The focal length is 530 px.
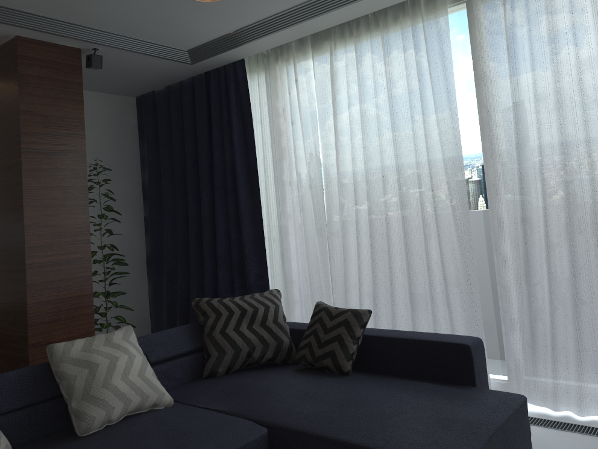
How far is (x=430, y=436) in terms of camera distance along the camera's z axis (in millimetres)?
2178

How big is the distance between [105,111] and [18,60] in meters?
1.63

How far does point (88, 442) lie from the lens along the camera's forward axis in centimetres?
235

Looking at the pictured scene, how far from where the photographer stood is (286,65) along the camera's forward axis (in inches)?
163

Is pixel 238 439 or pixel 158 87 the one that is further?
pixel 158 87

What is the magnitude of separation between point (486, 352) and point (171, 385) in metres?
1.87

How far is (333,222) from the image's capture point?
157 inches

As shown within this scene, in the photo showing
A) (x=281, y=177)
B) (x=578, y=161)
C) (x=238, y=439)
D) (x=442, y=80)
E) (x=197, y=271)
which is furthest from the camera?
(x=197, y=271)

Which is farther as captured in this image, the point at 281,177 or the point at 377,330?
the point at 281,177

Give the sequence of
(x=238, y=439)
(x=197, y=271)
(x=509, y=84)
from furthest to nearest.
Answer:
(x=197, y=271)
(x=509, y=84)
(x=238, y=439)

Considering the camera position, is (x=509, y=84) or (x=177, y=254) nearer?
(x=509, y=84)

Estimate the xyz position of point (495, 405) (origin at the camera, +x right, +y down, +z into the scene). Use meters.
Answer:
(0.87, 0.79, 2.43)

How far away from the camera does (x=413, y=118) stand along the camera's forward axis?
3.50 meters

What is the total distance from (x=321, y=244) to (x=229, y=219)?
0.92 m

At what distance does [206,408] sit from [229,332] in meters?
0.58

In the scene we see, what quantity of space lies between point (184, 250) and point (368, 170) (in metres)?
2.09

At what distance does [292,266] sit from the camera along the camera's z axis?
14.1 ft

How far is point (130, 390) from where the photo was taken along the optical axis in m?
2.59

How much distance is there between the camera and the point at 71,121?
3.71 m

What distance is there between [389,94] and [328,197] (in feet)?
2.93

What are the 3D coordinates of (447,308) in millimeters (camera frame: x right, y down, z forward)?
(943, 526, 3446)

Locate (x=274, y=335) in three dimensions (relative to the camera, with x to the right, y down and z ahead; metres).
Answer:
(-0.15, 0.66, 3.30)

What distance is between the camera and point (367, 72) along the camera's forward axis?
12.2 ft
